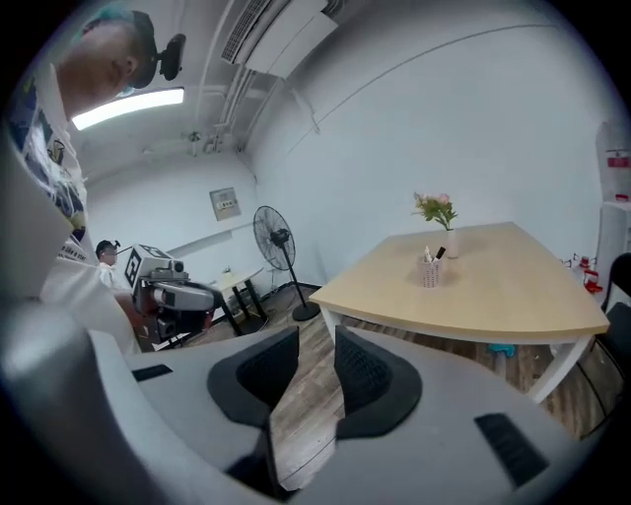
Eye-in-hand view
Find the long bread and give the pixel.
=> No long bread in view
Where in the image can you see a pen holder?
=> column 429, row 269
How do the spot at pixel column 192, row 266 and the spot at pixel column 360, row 154 compare, which is closer to the camera?
=> spot at pixel column 360, row 154
